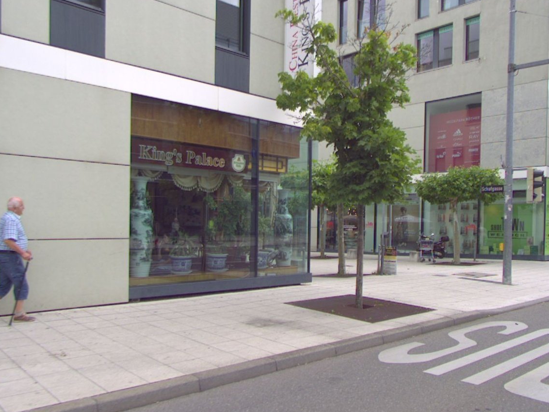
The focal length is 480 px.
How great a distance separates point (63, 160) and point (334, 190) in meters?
4.49

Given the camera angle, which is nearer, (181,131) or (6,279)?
(6,279)

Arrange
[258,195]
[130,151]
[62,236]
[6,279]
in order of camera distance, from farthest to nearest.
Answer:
[258,195] → [130,151] → [62,236] → [6,279]

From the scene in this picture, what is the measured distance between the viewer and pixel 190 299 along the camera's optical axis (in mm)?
8851

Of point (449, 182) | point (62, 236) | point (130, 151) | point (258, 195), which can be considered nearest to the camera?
point (62, 236)

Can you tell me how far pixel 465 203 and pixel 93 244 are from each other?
18.0m

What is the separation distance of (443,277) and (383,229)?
15.4m

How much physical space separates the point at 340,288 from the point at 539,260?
13.9m

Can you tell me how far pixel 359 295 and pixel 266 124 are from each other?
14.2ft

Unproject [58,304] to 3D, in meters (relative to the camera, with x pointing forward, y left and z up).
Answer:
(7.49, 3.44, -1.52)

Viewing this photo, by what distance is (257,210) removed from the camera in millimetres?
12196

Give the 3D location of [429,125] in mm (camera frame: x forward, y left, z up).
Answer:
(26500, -8358, 4151)

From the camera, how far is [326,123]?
781 centimetres

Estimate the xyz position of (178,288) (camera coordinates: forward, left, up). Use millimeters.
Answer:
(8950, 1804, -1506)

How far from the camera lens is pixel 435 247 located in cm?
2437

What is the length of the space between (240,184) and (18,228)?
5.14 meters

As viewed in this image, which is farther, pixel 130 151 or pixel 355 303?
pixel 355 303

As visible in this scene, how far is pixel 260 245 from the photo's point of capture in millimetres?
12240

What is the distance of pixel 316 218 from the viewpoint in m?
31.4

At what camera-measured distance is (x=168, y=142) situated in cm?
913

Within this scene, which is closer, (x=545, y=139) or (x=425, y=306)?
(x=425, y=306)

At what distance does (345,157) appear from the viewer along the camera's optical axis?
9.22m

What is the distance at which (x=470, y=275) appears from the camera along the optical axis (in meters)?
14.4
